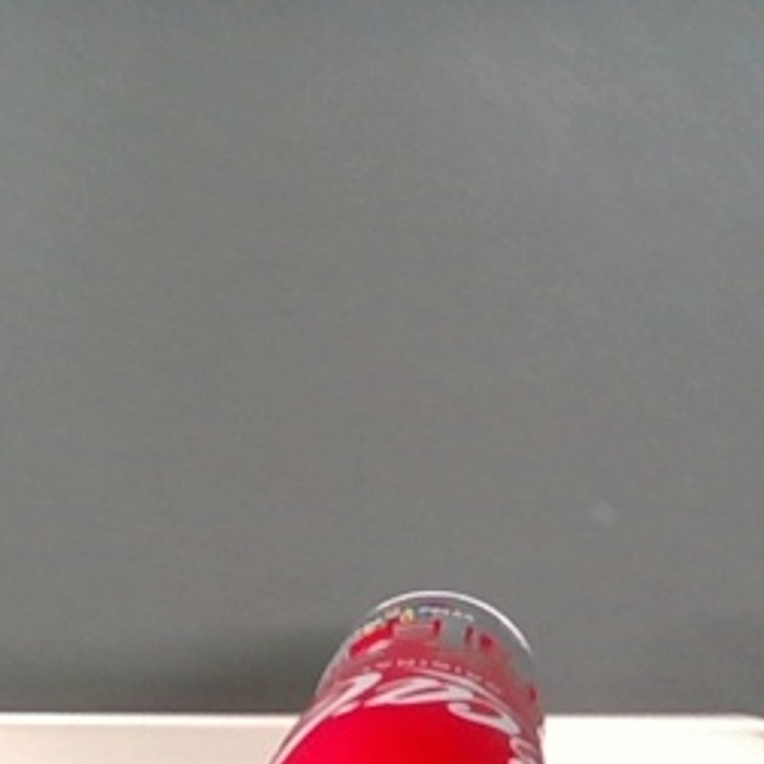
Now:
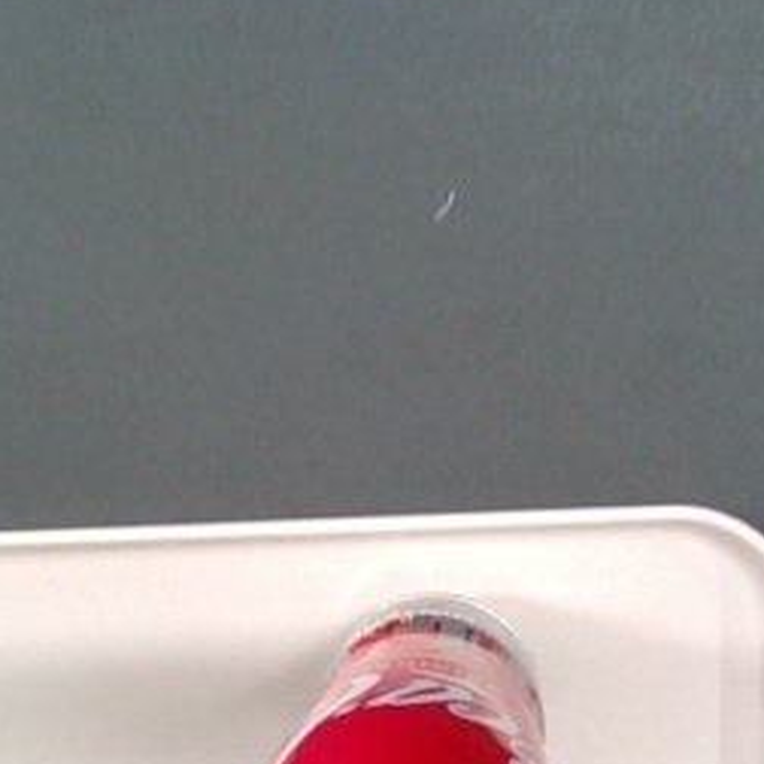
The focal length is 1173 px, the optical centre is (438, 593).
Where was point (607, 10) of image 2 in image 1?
[731, 417]
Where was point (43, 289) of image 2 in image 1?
[344, 568]
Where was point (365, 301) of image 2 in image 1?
[559, 589]
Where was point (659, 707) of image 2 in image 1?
out of view
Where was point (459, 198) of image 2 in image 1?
[626, 527]
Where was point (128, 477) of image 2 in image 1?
hidden
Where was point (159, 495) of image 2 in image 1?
hidden
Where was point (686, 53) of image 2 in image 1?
out of view
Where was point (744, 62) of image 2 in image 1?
out of view
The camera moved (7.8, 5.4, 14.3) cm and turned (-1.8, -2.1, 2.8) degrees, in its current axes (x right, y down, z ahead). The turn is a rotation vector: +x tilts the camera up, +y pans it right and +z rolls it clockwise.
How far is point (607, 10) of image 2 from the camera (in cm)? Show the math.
In image 1: (731, 417)
Lens distortion: small
Corrected for the turn = (731, 417) rotated by (1.8, 2.1, -2.8) degrees = (769, 362)
Shift in y = 362 - 10 = 352 px
Pixels from centre = 362 - 593 = -231 px
Depth = (focal length * move down - pixels from centre * move ahead) / shift = (1173 * 5.4 - (-231) * 14.3) / 352 = (6334.2 - (-3303.3)) / 352 = 9637.5 / 352 = 27.4 cm
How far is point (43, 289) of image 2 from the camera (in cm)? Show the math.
In image 1: (344, 568)
Lens distortion: small
Corrected for the turn = (344, 568) rotated by (1.8, 2.1, -2.8) degrees = (385, 535)
Shift in x = 385 - 43 = 342 px
Pixels from centre = 385 - 438 = -53 px
Depth = (focal length * move right - pixels from centre * move ahead) / shift = (1173 * 7.8 - (-53) * 14.3) / 342 = (9149.4 - (-757.9)) / 342 = 9907.3 / 342 = 29.0 cm
